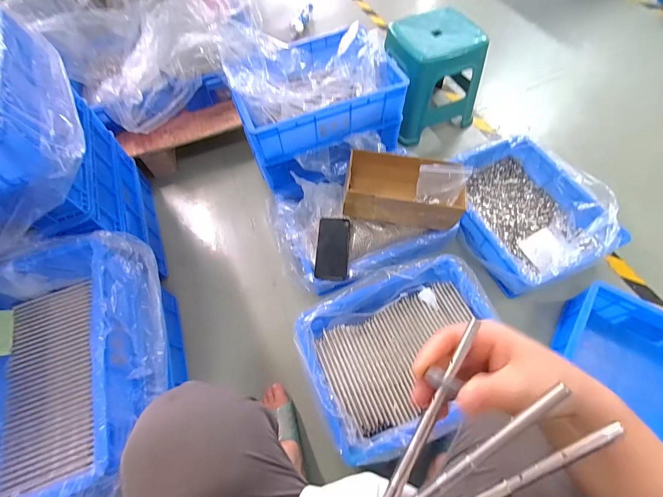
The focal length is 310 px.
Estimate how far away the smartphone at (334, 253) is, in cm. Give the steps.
Edges: (333, 218), (330, 281)
True span across the line of sight ~ 15.5 cm
Span in pixels = sqrt((333 - 330)**2 + (281 - 218)**2) = 63 px
Distance = focal length * true span / span in pixels = 310 * 15.5 / 63 = 76.3 cm
